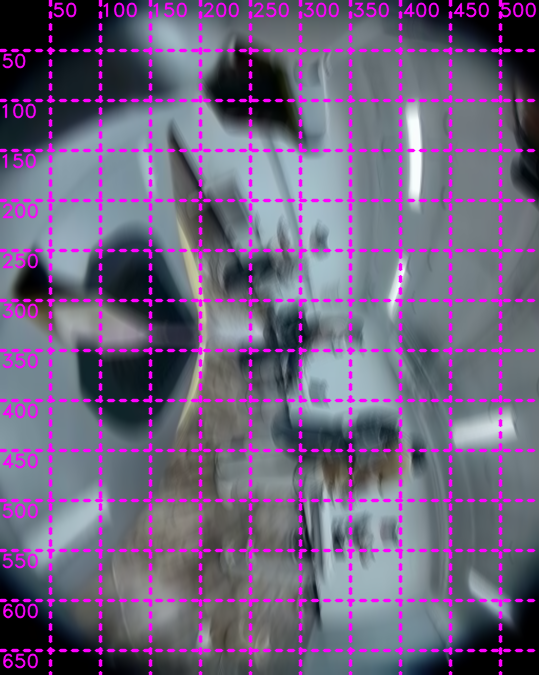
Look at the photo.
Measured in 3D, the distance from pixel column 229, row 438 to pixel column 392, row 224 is 4.19 meters.
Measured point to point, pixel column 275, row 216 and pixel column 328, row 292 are 2.29 meters apart.
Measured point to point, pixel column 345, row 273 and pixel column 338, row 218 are 1.34 meters apart.
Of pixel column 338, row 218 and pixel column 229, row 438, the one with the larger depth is pixel column 338, row 218.
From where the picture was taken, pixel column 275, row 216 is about 2.57 meters away.
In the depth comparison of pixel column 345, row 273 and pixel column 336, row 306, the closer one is pixel column 345, row 273.
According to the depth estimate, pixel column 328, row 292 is 4.01 meters from the camera.
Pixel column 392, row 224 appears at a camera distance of 2.21 meters.
